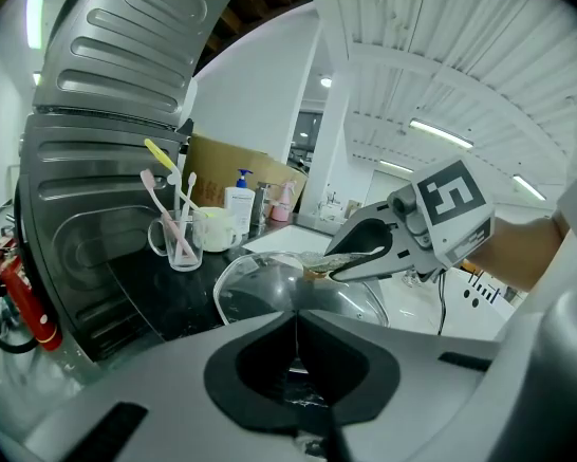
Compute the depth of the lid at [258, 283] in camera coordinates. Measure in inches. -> The lid at [258, 283] sits about 11.1 inches away.
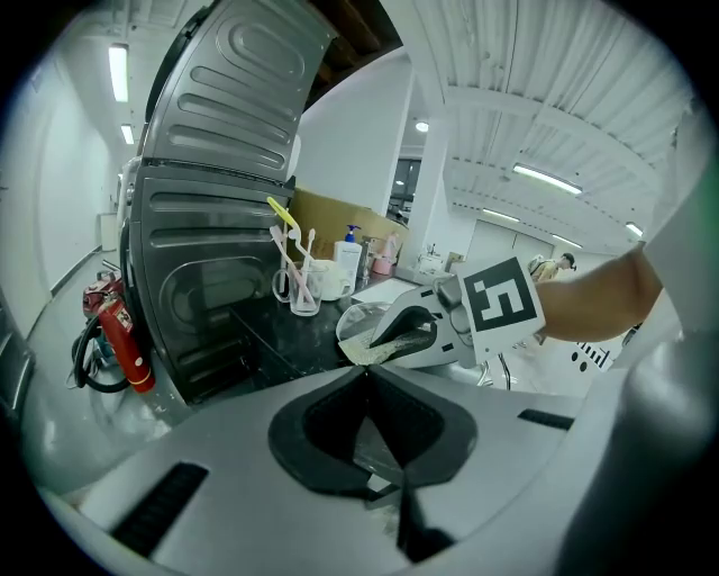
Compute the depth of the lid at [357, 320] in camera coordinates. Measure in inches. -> The lid at [357, 320] sits about 14.4 inches away.
